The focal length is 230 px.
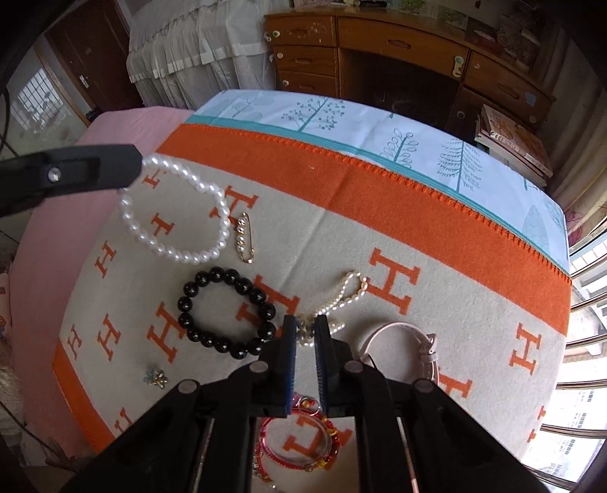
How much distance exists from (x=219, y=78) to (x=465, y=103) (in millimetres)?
1203

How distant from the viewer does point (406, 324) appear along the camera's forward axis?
0.16 metres

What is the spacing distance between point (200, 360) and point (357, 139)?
299mm

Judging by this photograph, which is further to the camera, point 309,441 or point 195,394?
point 309,441

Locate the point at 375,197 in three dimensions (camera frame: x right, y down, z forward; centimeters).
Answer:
(7.1, -6.4, 21.9)

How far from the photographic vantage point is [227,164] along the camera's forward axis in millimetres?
264

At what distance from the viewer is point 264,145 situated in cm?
26.7

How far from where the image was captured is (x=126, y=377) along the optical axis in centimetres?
18.2

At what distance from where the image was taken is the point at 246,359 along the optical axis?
179 millimetres

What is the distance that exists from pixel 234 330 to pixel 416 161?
26.7cm

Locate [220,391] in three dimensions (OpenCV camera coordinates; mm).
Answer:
(-30, 46, 69)

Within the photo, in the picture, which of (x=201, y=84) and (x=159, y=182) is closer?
(x=159, y=182)

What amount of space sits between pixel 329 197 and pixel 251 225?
83 mm

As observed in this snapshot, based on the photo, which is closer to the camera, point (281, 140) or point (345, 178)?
point (345, 178)

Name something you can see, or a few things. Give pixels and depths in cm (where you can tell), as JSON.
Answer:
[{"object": "orange-and-cream blanket", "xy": [436, 212], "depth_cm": 20.5}, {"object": "cream pearl necklace", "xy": [342, 298]}, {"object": "white pearl bracelet", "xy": [176, 212]}]

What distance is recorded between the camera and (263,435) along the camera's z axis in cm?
15.1

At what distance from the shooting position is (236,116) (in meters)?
0.31

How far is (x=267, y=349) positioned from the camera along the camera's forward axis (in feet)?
0.31
